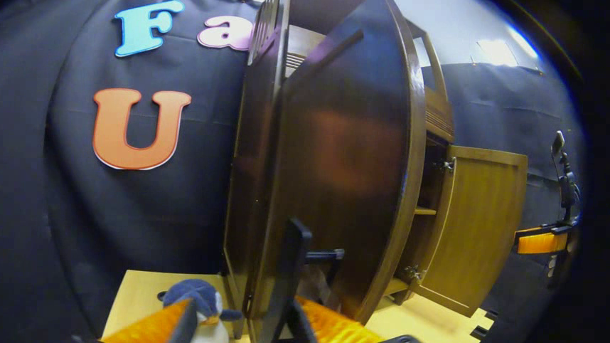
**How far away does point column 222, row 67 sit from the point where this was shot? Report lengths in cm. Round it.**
65

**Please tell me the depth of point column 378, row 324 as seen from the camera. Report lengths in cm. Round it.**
47

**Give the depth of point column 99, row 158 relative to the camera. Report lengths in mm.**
440

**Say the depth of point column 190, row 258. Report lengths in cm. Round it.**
61

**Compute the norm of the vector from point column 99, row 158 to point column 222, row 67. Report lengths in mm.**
502

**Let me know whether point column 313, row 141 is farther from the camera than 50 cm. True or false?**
false

